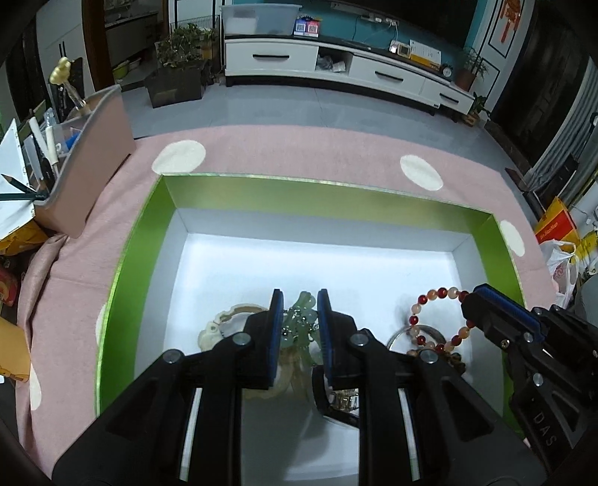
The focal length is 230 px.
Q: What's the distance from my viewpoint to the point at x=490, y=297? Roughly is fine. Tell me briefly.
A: The estimated depth of the point at x=490, y=297 from the camera is 9 cm.
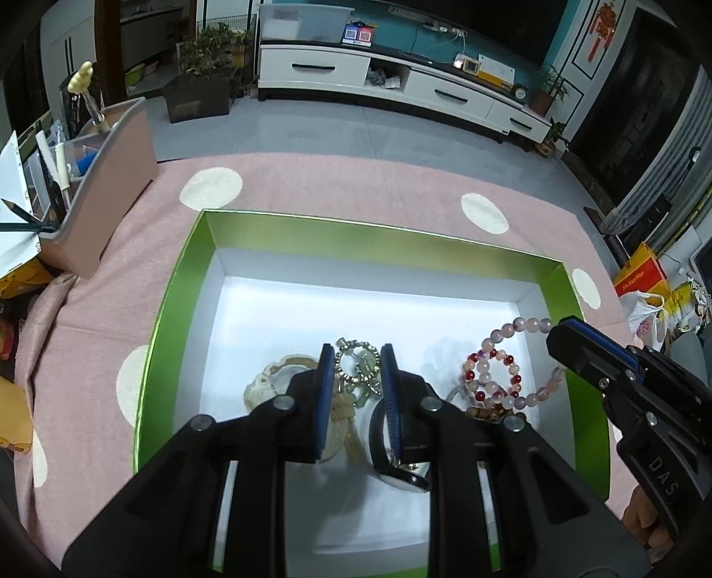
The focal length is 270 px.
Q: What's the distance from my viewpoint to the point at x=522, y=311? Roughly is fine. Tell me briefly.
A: The estimated depth of the point at x=522, y=311 from the camera is 23 cm.
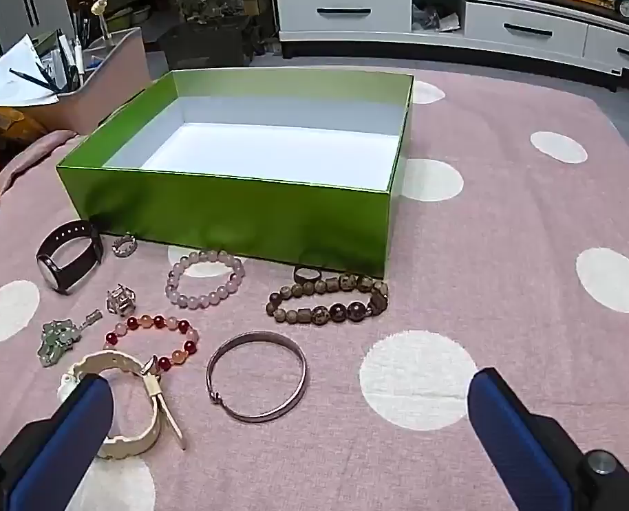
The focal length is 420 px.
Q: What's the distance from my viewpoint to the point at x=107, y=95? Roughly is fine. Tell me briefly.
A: The estimated depth of the point at x=107, y=95 from the camera is 52 cm.
